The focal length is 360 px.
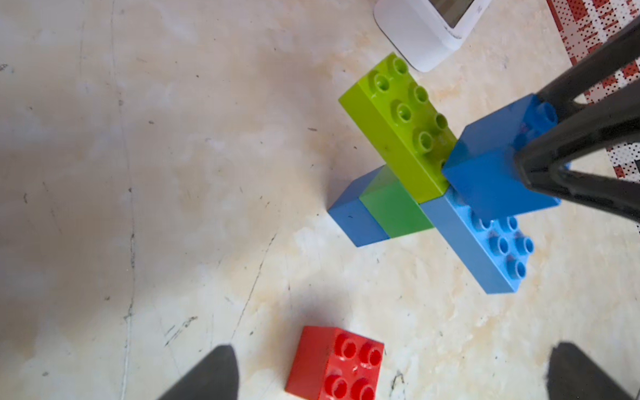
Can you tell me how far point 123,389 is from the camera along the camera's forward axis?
185 mm

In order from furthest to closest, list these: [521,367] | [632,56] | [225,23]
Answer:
[521,367] > [225,23] > [632,56]

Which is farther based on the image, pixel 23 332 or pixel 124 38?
pixel 124 38

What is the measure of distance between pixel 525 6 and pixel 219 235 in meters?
0.506

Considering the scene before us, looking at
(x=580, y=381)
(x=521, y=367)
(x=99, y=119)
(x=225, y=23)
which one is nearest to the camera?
(x=580, y=381)

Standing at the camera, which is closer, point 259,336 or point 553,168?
point 553,168

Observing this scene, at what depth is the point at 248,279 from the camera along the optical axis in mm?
216

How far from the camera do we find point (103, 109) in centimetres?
20.1

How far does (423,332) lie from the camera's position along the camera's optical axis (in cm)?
26.2

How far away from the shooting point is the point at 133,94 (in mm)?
208

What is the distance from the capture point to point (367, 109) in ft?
0.529

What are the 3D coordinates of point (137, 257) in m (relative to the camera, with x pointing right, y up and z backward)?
(-0.082, -0.024, -0.196)

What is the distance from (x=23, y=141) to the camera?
7.32 inches

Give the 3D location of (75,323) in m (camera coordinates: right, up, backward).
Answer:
(-0.099, -0.047, -0.182)

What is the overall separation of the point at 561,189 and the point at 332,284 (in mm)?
153

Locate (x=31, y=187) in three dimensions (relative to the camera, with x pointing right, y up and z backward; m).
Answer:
(-0.120, 0.007, -0.184)

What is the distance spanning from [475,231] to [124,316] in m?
0.165

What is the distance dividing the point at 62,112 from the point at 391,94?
0.154m

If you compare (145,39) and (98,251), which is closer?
(98,251)

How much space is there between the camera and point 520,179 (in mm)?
129

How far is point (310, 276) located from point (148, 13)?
16.9 centimetres

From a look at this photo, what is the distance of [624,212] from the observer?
0.101m

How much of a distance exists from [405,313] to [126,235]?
17.2cm
